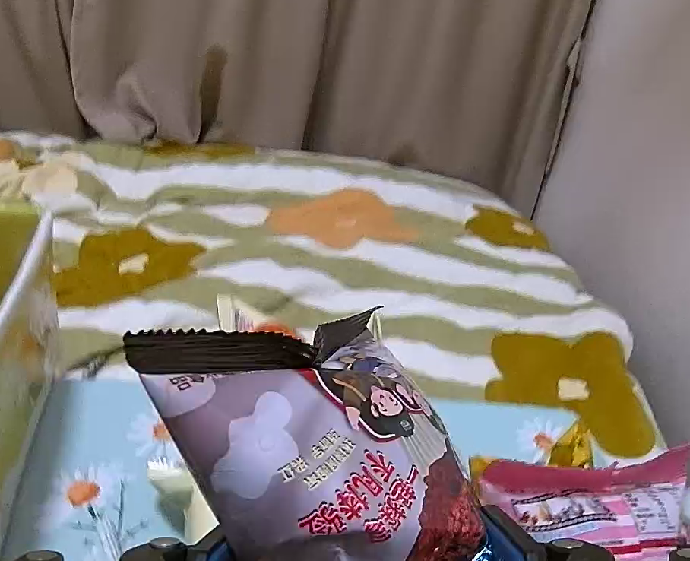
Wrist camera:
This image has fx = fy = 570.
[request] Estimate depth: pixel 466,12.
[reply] From where the picture was taken, pixel 466,12 is about 1.28 m away.
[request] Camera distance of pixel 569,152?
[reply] In this image, the depth of pixel 569,152 is roughly 1.38 m.
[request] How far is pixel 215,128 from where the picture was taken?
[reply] The z-distance from the camera to pixel 215,128 is 1.36 m.
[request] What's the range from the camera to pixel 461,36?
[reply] From the viewpoint of this photo, pixel 461,36 is 1.32 m away.
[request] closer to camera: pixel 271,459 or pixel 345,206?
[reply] Comparing pixel 271,459 and pixel 345,206, the smaller distance from the camera belongs to pixel 271,459.
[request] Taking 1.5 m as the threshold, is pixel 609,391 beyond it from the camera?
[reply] no
